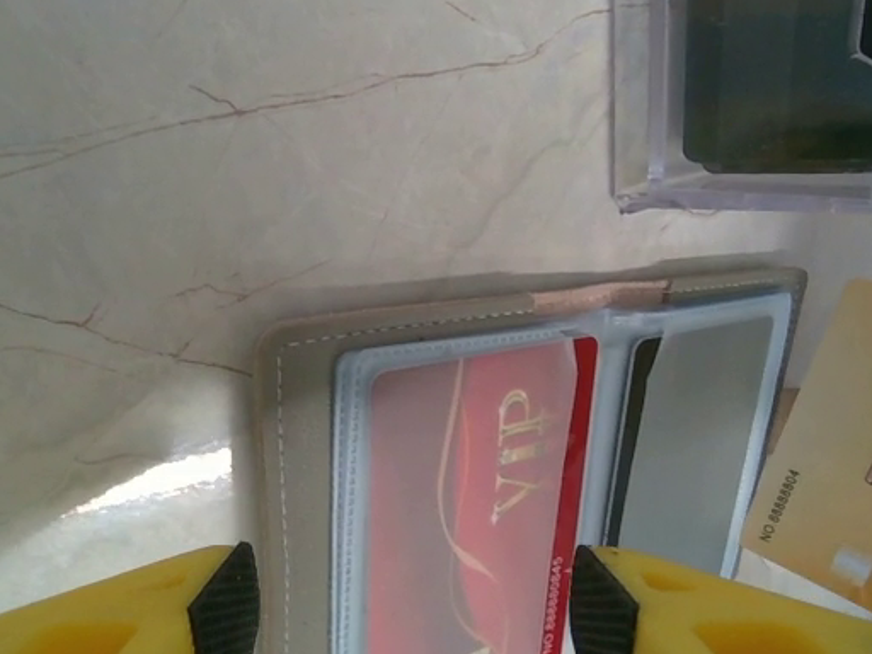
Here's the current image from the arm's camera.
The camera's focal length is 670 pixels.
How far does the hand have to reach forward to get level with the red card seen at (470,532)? 37 mm
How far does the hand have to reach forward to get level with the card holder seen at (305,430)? 25 mm
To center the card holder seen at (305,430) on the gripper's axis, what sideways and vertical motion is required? left 18 mm and up 8 mm
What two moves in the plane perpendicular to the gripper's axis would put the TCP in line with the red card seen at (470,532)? right 12 mm and down 25 mm
